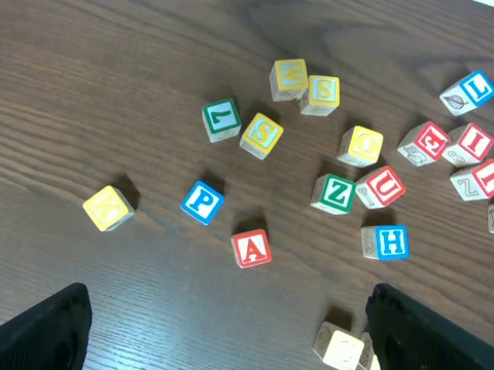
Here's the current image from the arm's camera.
I need to move sideways to line up with the yellow cube at pixel (x=261, y=135), and the move is 3.3 centimetres to the right.
From the end effector fingertips to the yellow-topped cube at pixel (x=289, y=78) it is 27.3 centimetres.
In the pointing direction, the distance still to close between the jaws and the yellow cube at pixel (x=261, y=135) is 23.2 centimetres.
